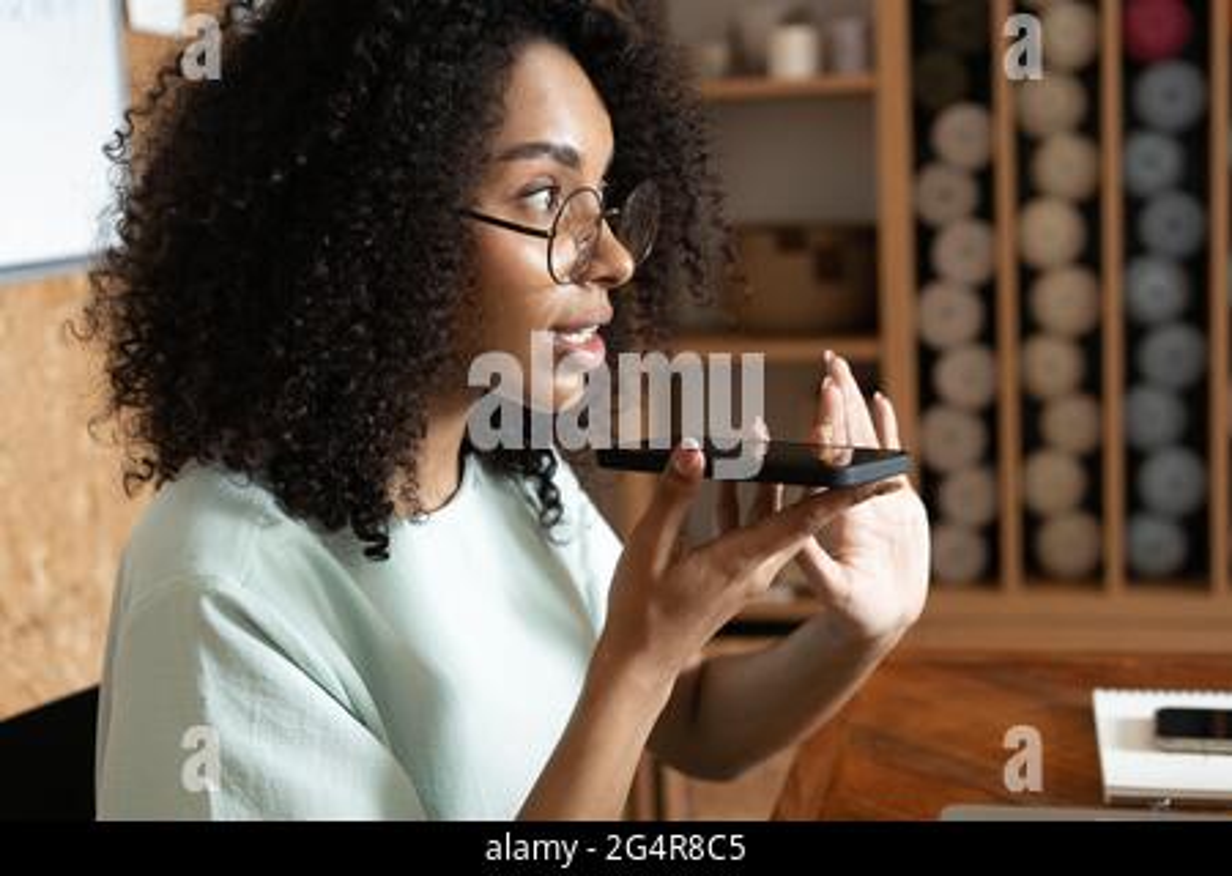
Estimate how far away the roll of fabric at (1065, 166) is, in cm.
284.6
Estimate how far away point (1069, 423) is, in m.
2.906
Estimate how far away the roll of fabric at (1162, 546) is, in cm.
289.1
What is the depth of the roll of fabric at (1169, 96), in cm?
277.3
